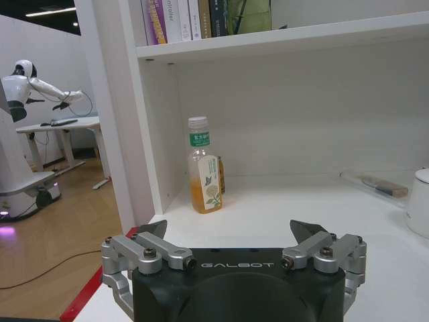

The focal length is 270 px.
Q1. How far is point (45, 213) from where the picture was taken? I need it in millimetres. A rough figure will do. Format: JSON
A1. {"estimate_mm": 2497}

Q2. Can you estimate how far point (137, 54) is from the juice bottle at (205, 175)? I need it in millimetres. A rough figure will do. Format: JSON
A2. {"estimate_mm": 265}

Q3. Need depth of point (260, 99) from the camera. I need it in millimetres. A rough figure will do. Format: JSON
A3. {"estimate_mm": 709}

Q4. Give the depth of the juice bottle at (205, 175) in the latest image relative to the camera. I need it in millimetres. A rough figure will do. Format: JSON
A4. {"estimate_mm": 548}

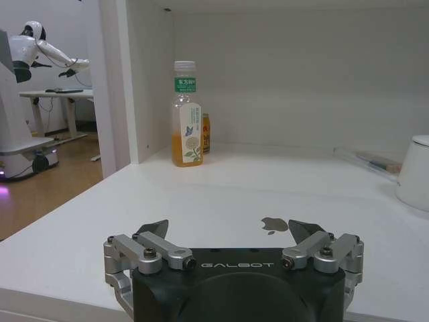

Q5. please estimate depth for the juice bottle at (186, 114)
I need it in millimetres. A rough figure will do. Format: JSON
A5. {"estimate_mm": 505}

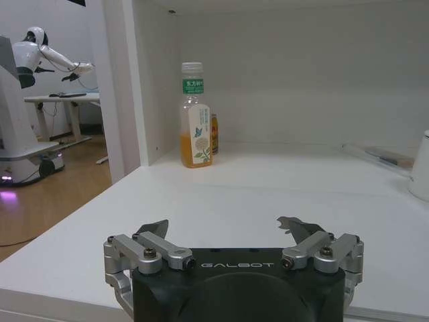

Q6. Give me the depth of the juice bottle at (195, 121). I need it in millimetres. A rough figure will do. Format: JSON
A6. {"estimate_mm": 510}

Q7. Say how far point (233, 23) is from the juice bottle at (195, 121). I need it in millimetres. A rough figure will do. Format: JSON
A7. {"estimate_mm": 314}

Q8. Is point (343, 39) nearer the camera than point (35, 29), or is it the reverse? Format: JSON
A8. {"estimate": "point (343, 39)"}

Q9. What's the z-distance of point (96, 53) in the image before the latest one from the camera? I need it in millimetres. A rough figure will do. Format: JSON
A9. {"estimate_mm": 743}

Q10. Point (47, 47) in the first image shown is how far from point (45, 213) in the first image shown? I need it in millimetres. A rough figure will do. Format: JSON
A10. {"estimate_mm": 3140}

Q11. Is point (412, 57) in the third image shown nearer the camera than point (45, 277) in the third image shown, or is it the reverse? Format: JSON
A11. {"estimate": "point (45, 277) in the third image shown"}

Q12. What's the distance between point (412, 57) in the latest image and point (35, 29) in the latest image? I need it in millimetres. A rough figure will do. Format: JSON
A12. {"estimate_mm": 3152}

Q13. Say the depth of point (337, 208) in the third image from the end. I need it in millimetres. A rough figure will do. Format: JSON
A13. {"estimate_mm": 547}

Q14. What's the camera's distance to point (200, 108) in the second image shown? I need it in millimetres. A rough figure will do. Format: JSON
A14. {"estimate_mm": 514}

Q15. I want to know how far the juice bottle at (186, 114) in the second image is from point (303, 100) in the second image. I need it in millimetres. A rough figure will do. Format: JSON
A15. {"estimate_mm": 332}

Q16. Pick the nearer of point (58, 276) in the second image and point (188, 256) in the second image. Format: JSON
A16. {"estimate": "point (188, 256) in the second image"}

